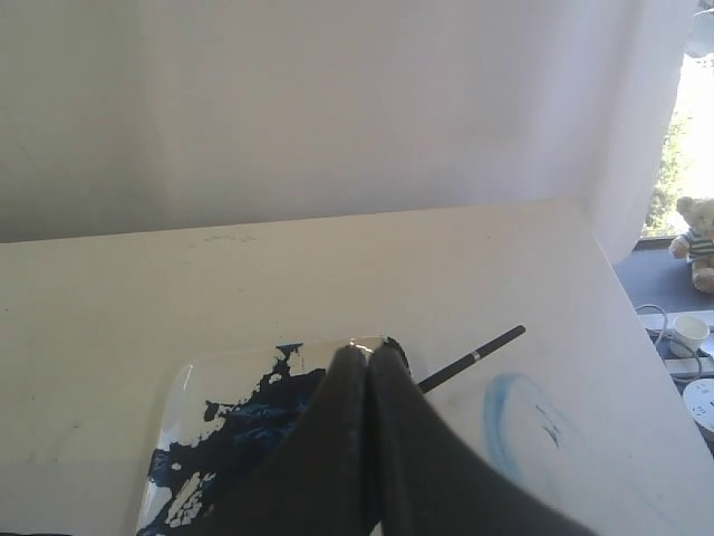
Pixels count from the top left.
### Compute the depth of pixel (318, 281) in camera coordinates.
Roughly 661 mm

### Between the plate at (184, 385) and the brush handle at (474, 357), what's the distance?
Roughly 288 mm

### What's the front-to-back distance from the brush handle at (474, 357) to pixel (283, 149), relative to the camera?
Roughly 274 mm

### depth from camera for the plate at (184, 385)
Roughly 556 mm

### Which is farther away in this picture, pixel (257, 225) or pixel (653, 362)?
Pixel (257, 225)

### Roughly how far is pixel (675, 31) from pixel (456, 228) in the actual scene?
Roughly 348 mm

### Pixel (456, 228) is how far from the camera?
Roughly 714 mm

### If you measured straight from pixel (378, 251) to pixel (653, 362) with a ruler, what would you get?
Roughly 320 mm

